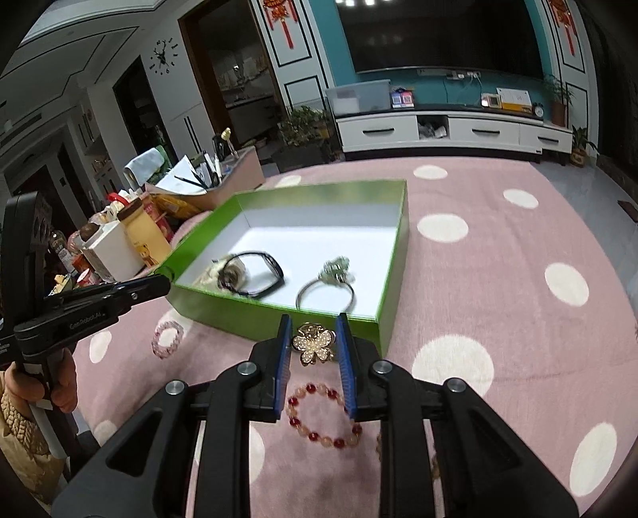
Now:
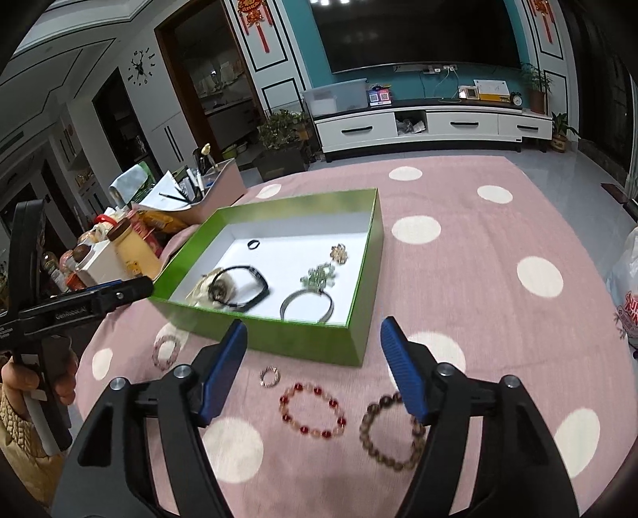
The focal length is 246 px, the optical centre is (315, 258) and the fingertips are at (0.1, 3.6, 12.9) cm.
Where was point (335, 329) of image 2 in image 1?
[362, 323]
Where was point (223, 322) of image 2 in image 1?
[231, 309]
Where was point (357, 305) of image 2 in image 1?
[387, 298]
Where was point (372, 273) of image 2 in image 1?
[400, 268]
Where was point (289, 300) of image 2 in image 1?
[305, 291]
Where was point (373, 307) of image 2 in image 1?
[398, 303]
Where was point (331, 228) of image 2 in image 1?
[355, 220]
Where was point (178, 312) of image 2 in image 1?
[184, 298]
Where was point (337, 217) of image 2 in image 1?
[361, 209]
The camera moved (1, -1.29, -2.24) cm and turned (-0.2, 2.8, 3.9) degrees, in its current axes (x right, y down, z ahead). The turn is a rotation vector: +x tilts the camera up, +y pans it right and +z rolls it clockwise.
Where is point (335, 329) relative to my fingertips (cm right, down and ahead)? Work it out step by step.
Same point in image 1: (362, 323)
Lens distortion: small
With the camera's turn undone = (362, 323) rotated by (0.2, -2.8, -3.9) degrees = (354, 319)
Parallax in x = 354 - 335 = 19 px
Pixels from centre = 354 - 315 = 39 px
Depth = (focal length × move right - pixels from centre × move ahead) / parallax = (246 × 1 - 39 × (-2.24)) / 19 = (246 - (-87.36)) / 19 = 333.36 / 19 = 17.5 cm
Right of the camera ≈ 1.4 cm
Down from the camera ≈ 5.2 cm
From the fingertips = (right, down, depth) - fingertips = (1.4, 5.2, 17.5) - (0.1, 3.6, 12.9) = (1.3, 1.6, 4.6) cm
Between the fingers? no
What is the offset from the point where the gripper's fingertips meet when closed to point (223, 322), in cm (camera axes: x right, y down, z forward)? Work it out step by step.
Same point in image 1: (231, 309)
Lens distortion: small
With the camera's turn undone = (231, 309) rotated by (0.2, -2.8, -3.9) degrees = (221, 315)
Parallax in y = 315 - 322 = -7 px, too small to triangulate
Estimated depth ≈ 22.0 cm
Right of the camera ≈ -8.9 cm
Down from the camera ≈ 6.2 cm
From the fingertips = (right, down, depth) - fingertips = (-8.9, 6.2, 22.0) - (0.1, 3.6, 12.9) = (-9.0, 2.6, 9.1) cm
Between the fingers? no
